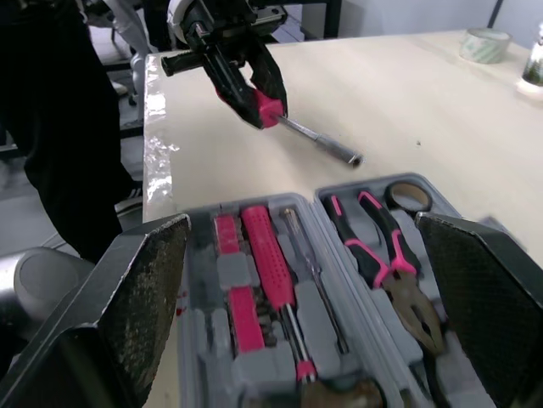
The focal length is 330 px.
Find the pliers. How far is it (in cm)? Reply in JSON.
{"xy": [416, 310], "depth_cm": 22.2}
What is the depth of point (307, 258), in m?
0.26
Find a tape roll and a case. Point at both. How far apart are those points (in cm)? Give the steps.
Tape roll: at (484, 46), depth: about 58.7 cm
Case: at (219, 376), depth: about 19.7 cm
Difference across the image: about 56.9 cm
Depth difference = 58.7 - 19.7 = 39.0 cm
Straight-line distance = sqrt(difference across the image^2 + depth difference^2) = sqrt(56.9^2 + 39.0^2) = 69.0 cm
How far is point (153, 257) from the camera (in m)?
0.07
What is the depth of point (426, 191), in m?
0.31
